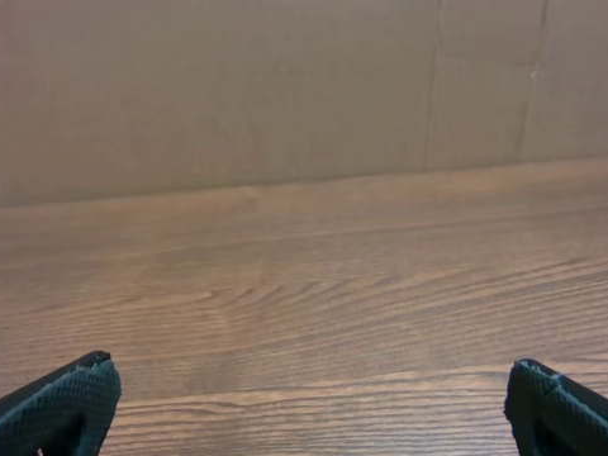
Quick check: how far is the cardboard wall at pixel (286,88) from the spot at pixel (124,88), in centimetres? Roughly is fine. Digits only.
21

Quick check: how far is the spot at pixel (603,171) from the spot at pixel (283,379), in centimetres? Roughly is fine. Digits only.
55

Quick check: how far is the spot at pixel (181,228) from the spot at pixel (445,39), in centimetres? Roughly is fine. Digits only.
42

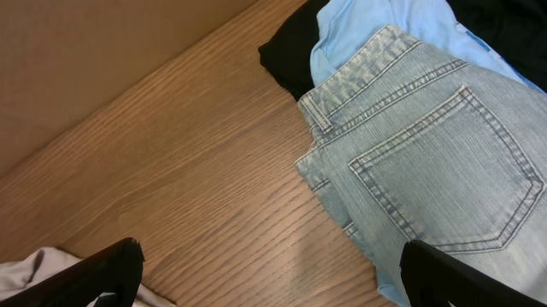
Quick check: how far is the denim shorts at pixel (427,170) from the spot at pixel (416,42), in centimetres? Roughly is fine. Digits only.
13

Quick check: how far is the spot at pixel (522,230) from the spot at pixel (77,239), in centimetres? Roughly is fine. Digits only.
50

Quick check: how far is the spot at pixel (358,59) from the spot at pixel (235,140), in centimetres? Roughly is fine. Digits only.
18

